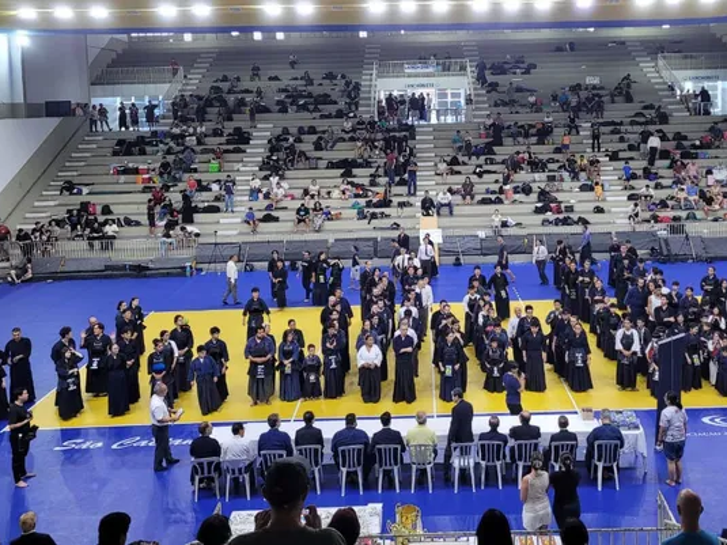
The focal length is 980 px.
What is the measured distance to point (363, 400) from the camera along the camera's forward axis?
18997 mm

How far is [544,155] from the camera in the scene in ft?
140

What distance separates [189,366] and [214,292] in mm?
11321

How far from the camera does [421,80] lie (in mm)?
50037

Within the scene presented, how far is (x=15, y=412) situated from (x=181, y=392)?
5.28 meters

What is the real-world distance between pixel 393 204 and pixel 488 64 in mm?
16993

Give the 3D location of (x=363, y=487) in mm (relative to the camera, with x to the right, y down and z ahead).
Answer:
(2, 3159, 14514)

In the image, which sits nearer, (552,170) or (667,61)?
(552,170)

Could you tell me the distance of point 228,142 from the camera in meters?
45.2

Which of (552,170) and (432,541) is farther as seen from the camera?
(552,170)

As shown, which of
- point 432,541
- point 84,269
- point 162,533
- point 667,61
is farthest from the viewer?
point 667,61

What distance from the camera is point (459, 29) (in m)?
37.4

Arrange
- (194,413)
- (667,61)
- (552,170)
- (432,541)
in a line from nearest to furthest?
(432,541) → (194,413) → (552,170) → (667,61)

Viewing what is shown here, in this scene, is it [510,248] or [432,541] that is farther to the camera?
[510,248]

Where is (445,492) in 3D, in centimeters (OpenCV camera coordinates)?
(119, 320, 1427)

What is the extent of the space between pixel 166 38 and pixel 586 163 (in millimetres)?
26409

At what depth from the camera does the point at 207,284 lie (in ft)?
106

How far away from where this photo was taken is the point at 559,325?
20.1 m

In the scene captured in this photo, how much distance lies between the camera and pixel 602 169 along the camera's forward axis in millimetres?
41135

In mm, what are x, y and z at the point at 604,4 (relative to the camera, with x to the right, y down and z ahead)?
(7824, -8715, 31683)

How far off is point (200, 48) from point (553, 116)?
2065 centimetres

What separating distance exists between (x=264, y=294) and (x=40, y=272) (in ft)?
30.0

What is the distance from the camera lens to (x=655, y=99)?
47.9 metres
